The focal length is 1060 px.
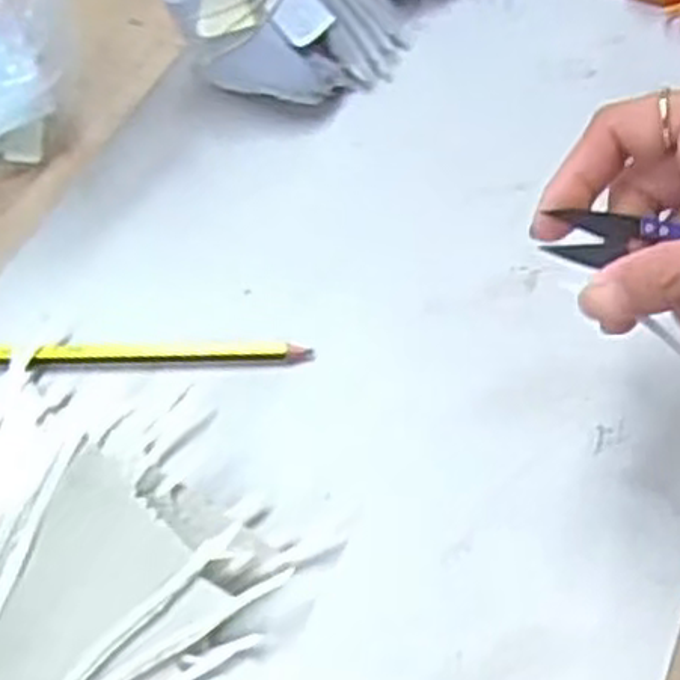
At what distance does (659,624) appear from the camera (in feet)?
1.210

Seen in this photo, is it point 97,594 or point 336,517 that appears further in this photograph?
point 336,517

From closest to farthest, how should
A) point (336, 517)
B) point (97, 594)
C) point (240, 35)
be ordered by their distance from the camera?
point (97, 594) < point (336, 517) < point (240, 35)

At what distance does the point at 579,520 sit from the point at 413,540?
6.2 cm

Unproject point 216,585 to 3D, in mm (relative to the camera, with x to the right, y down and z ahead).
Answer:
(-41, 83, 367)

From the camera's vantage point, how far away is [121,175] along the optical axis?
0.483m

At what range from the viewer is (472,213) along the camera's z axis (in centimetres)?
46.5

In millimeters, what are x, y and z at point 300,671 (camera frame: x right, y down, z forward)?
(-13, 113, 369)

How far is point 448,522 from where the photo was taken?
393mm

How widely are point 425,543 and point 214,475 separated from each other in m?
0.082

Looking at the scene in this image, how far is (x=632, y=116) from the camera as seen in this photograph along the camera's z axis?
1.051 feet

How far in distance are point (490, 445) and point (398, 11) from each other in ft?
0.755

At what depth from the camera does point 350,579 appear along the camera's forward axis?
38.3cm

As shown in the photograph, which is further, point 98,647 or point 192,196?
point 192,196

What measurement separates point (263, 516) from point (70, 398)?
0.297ft

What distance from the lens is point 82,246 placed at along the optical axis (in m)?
0.456

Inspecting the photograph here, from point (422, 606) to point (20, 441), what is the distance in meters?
0.161

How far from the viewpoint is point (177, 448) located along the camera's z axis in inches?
15.84

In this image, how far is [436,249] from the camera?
0.456 metres

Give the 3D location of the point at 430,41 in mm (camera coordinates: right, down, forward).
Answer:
(45, -148, 515)

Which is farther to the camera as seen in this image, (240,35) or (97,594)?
(240,35)

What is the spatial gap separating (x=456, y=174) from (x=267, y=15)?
109 mm

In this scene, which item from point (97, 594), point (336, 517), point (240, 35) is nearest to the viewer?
point (97, 594)
